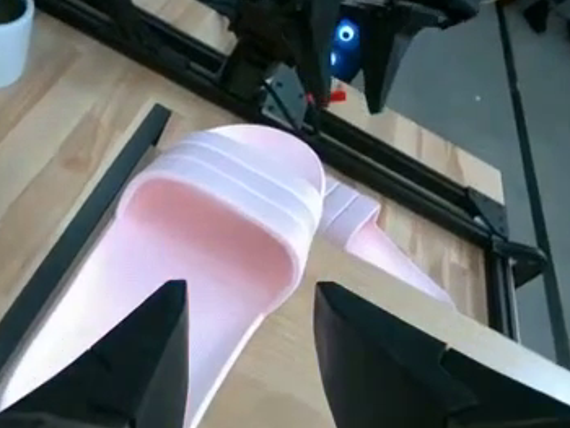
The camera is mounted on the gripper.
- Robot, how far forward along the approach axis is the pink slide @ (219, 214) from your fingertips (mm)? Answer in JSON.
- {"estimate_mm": 144}
